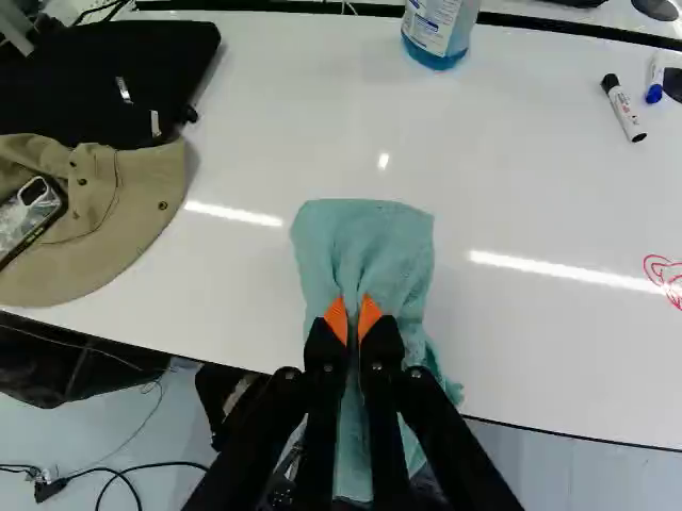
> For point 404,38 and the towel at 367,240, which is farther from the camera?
point 404,38
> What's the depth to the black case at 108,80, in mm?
approximately 335 millimetres
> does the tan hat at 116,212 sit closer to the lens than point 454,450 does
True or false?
false
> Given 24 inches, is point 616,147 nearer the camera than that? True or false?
true
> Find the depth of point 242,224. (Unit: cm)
approximately 31.0 centimetres
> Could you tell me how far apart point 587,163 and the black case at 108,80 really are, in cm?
approximately 65.1 centimetres
